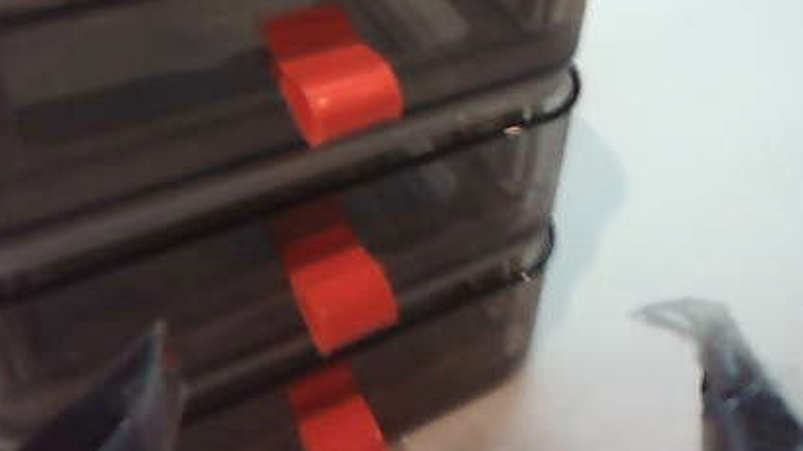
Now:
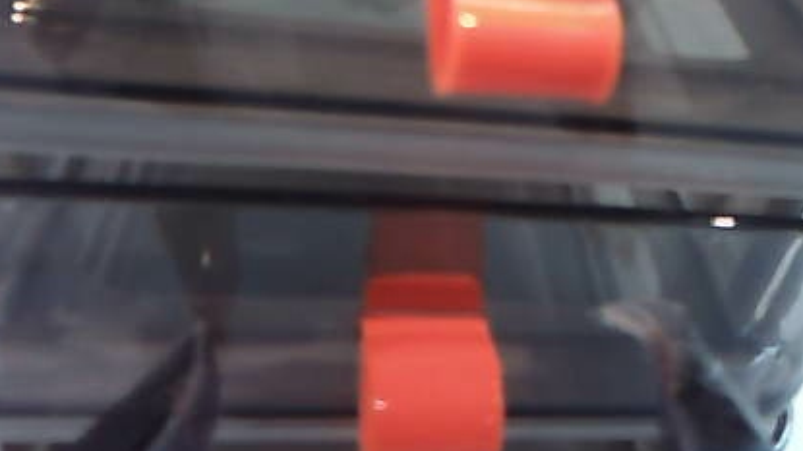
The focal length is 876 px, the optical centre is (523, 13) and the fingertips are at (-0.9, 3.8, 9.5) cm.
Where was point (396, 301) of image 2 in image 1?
[305, 255]
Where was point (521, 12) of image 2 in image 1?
[344, 86]
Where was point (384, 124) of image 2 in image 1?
[277, 159]
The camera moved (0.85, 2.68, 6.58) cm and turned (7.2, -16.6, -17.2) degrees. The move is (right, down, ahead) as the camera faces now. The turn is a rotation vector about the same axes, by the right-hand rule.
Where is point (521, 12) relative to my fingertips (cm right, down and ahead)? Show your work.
Same point in image 1: (344, 86)
Lens distortion: small
With the camera's turn undone = (344, 86) rotated by (-7.2, 16.6, 17.2) degrees = (566, 177)
Parallax in y = 177 - 12 = 165 px
Pixels from centre = 177 - 13 = 164 px
Depth = (focal length * move down - pixels from centre * move ahead) / parallax = (876 * 2.68 - 164 * 6.58) / 165 = (2347.68 - 1079.12) / 165 = 1268.56 / 165 = 7.7 cm
Right of the camera = (x - centre x) * depth / focal length = (521 - 523) * 7.7 / 876 = 0.0 cm
Down from the camera = (y - centre y) * depth / focal length = (12 - 13) * 7.7 / 876 = 0.0 cm
From the fingertips = (right, down, depth) - fingertips = (0.0, 0.0, 7.7) - (-0.9, 3.8, 9.5) = (0.9, -3.8, -1.8) cm
Would closing now pinch that exact spot? no
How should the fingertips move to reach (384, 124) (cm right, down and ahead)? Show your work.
Same point in image 1: (277, 159)
Lens distortion: small
With the camera's turn undone = (277, 159) rotated by (-7.2, 16.6, 17.2) degrees = (483, 224)
Parallax in y = 224 - 124 = 100 px
Pixels from centre = 224 - 13 = 211 px
Depth = (focal length * move down - pixels from centre * move ahead) / parallax = (876 * 2.68 - 211 * 6.58) / 100 = (2347.68 - 1388.38) / 100 = 959.3 / 100 = 9.6 cm
Right of the camera = (x - centre x) * depth / focal length = (384 - 523) * 9.6 / 876 = -1.5 cm
Down from the camera = (y - centre y) * depth / focal length = (124 - 13) * 9.6 / 876 = 1.2 cm
From the fingertips = (right, down, depth) - fingertips = (-1.5, 1.2, 9.6) - (-0.9, 3.8, 9.5) = (-0.6, -2.6, 0.1) cm
Would closing now pinch that exact spot? no
